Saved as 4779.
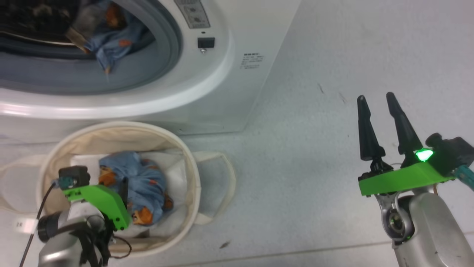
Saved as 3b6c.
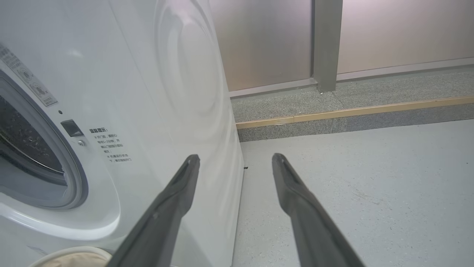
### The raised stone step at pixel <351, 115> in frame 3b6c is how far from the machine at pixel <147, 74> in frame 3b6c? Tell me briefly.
About 89.3 cm apart.

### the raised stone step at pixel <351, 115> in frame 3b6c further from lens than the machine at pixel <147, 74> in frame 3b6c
yep

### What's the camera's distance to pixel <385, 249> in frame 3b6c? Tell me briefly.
43.1 cm.

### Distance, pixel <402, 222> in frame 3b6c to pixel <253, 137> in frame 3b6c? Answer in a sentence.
I'd say 64.2 cm.

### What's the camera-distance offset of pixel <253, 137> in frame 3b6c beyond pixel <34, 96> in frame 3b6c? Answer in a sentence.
It's 74.9 cm deeper.

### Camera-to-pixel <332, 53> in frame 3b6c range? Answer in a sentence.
The camera is 93.1 cm from pixel <332, 53> in frame 3b6c.

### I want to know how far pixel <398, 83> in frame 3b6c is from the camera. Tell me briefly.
Roughly 94.0 cm.

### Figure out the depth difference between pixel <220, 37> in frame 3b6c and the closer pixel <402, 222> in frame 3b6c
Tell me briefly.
by 51.4 cm

